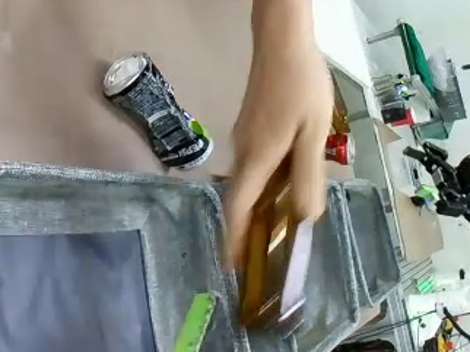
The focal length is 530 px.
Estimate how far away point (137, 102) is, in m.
0.500
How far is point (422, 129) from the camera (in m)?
2.852
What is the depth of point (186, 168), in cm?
56.2
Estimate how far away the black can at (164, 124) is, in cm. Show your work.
Actual size ≈ 13.8 cm
Endpoints: (116, 62), (196, 166)
Apparent size = √((196 - 116)² + (166 - 62)²) = 131 px
Depth = focal length · actual size / apparent size = 530 · 13.8 / 131 = 55.8 cm
